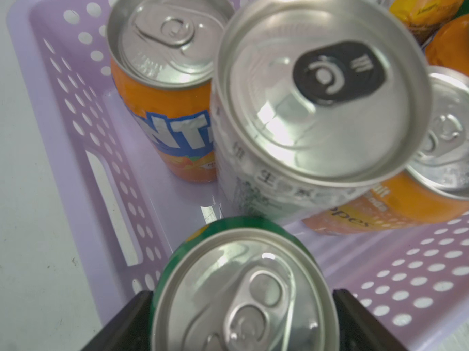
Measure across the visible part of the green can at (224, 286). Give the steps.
Actual span ≈ 5.5 cm
Endpoints: (157, 286), (326, 286)
Span in the image = 326 − 157 = 169 px
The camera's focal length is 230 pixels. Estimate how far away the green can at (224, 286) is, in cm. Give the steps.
Distance = focal length × actual span / span in the image = 230 × 5.5 / 169 = 7.5 cm
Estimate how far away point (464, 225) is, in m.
0.168
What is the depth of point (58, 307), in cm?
16.4
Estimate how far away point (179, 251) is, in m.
0.080
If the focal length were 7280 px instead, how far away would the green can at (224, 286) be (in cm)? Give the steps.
Distance = focal length × actual span / span in the image = 7280 × 5.5 / 169 = 236.9 cm
